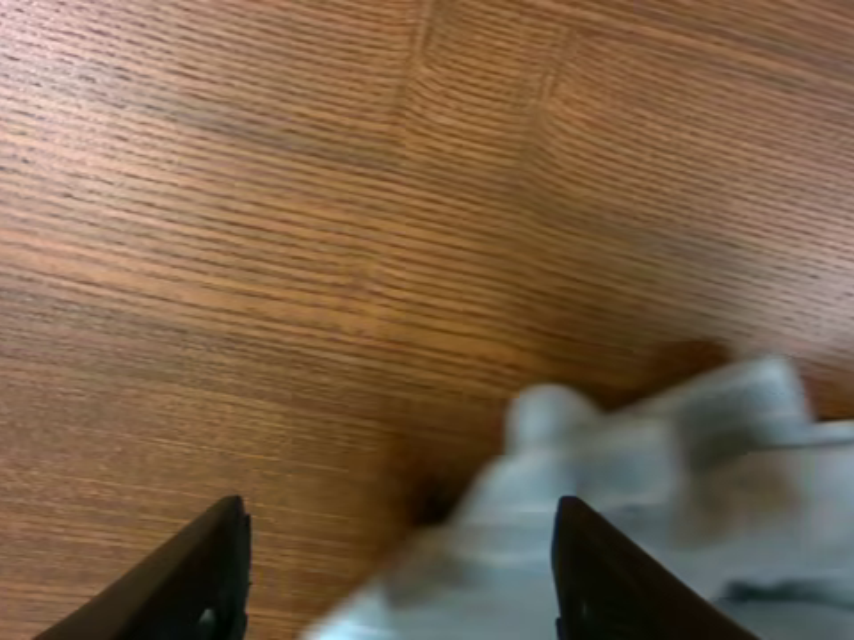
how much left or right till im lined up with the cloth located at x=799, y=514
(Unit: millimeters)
Right: 123 millimeters
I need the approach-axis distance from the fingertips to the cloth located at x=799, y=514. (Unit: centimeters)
6.4 centimeters
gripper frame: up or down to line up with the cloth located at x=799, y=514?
Down
